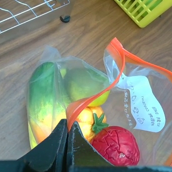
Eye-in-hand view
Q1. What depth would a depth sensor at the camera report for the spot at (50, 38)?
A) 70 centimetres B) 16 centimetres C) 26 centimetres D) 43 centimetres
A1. D

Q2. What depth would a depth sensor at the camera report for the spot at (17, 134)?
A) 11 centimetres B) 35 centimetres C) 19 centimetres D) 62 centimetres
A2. B

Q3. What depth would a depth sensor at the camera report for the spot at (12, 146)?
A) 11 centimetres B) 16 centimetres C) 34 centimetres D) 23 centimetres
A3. C

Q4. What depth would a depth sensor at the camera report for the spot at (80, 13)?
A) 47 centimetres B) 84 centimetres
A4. A

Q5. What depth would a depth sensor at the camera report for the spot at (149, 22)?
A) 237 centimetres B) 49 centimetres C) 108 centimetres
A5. B

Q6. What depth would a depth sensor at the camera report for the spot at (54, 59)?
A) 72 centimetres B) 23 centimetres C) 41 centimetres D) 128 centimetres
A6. C

